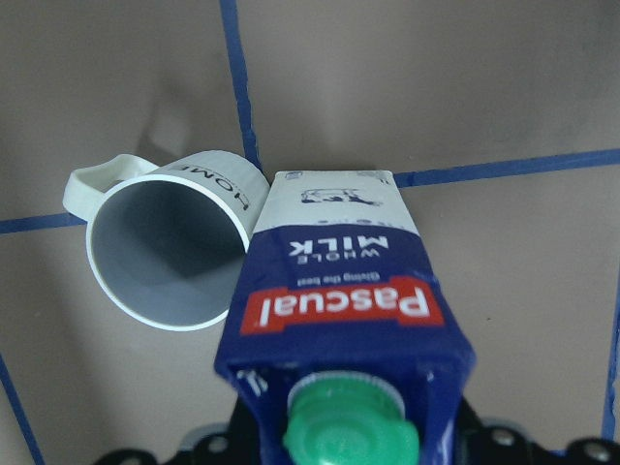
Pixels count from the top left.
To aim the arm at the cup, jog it 10.8 centimeters to the left and 4.3 centimeters up.
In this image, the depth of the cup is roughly 30.3 centimeters.
